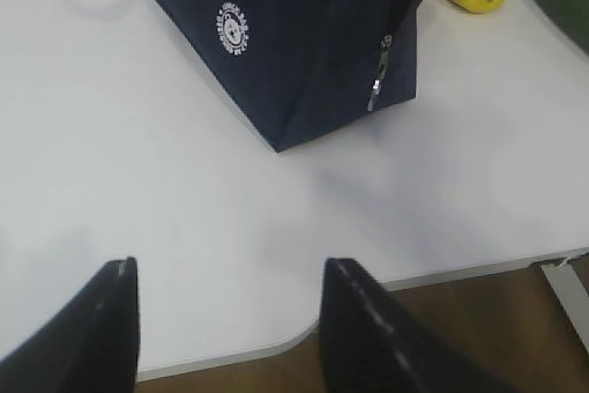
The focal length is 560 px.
the lunch bag at column 313, row 19 depth estimate: 266 millimeters
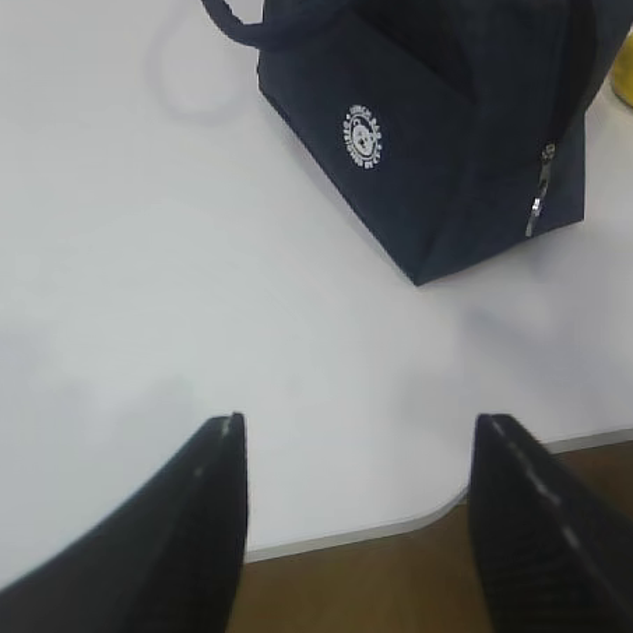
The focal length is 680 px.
the lunch bag at column 445, row 125 depth estimate: 272 millimeters
